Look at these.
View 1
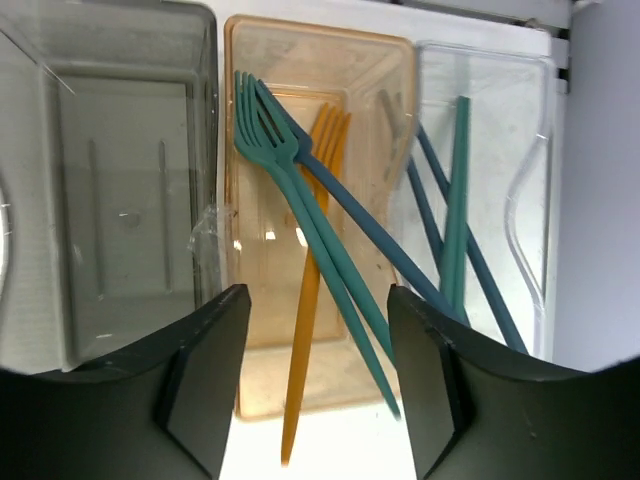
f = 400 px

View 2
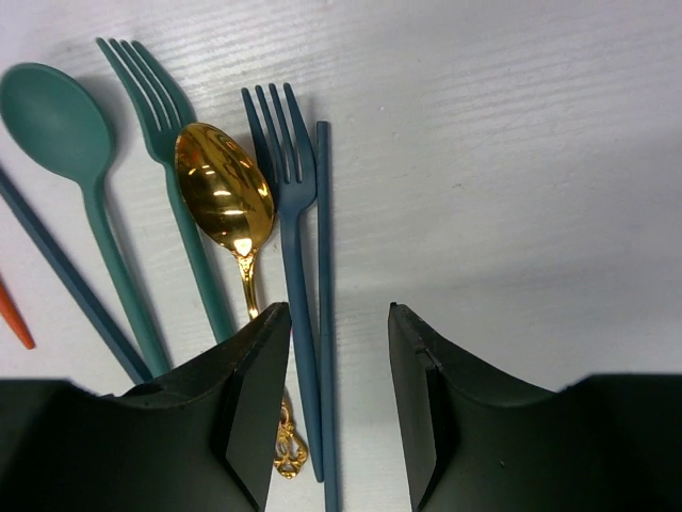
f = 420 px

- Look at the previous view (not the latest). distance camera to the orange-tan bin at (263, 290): 223 millimetres.
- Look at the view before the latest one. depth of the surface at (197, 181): 207 millimetres.
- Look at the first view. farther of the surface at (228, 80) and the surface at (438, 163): The surface at (438, 163).
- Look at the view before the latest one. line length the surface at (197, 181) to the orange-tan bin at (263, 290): 70 millimetres.
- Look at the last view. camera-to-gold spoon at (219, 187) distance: 145 millimetres.
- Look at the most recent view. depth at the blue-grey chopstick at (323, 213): 160 millimetres.
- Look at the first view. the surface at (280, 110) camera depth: 209 millimetres.
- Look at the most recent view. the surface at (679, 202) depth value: 144 millimetres.
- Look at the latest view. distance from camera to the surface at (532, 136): 145 millimetres.
